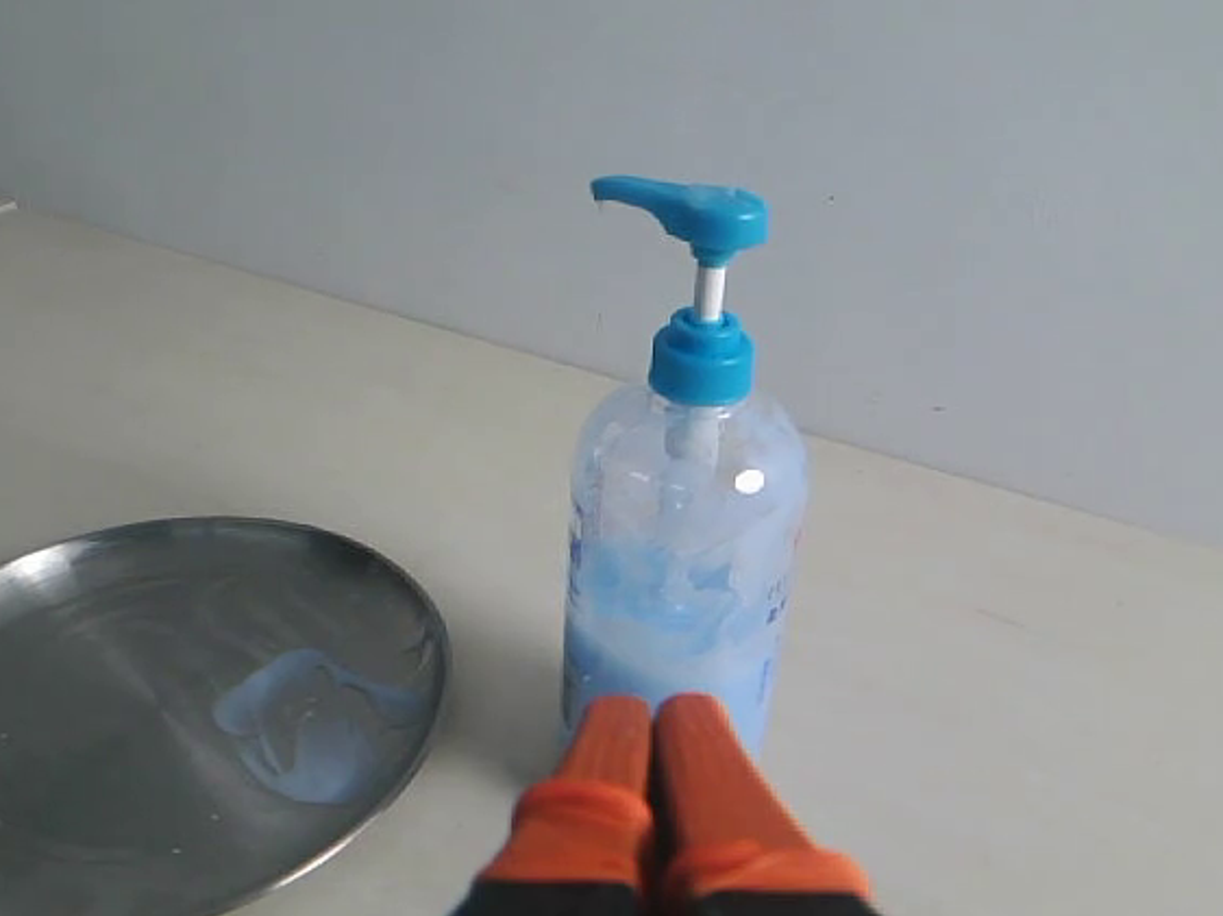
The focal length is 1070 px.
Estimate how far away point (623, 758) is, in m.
0.100
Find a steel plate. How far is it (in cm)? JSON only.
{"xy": [77, 849], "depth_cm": 42.9}
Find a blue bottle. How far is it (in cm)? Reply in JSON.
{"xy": [684, 547], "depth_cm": 36.7}
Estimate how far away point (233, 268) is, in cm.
92.7
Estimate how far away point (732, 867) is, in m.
0.082
